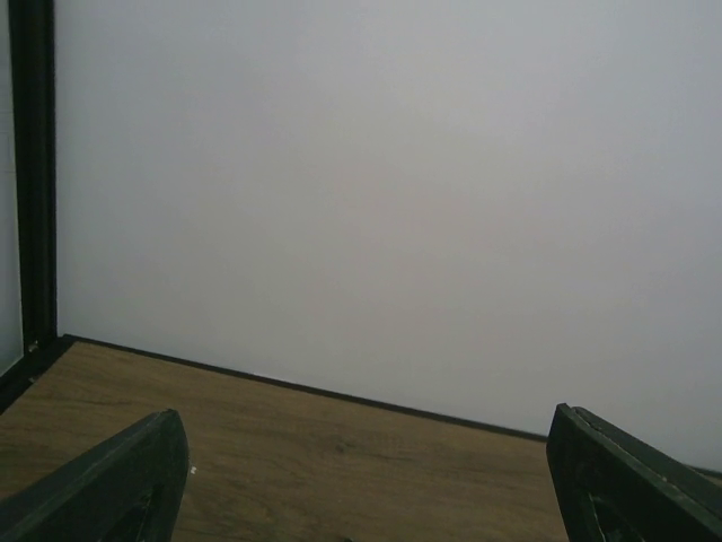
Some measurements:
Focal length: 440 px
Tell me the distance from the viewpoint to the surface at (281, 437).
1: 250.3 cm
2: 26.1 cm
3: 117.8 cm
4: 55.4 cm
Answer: 4
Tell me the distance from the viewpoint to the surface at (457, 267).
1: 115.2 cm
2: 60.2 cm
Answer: 2
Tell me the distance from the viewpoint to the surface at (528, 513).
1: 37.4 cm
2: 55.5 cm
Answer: 2
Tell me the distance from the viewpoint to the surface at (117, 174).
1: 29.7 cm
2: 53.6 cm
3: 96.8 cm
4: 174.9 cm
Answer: 2
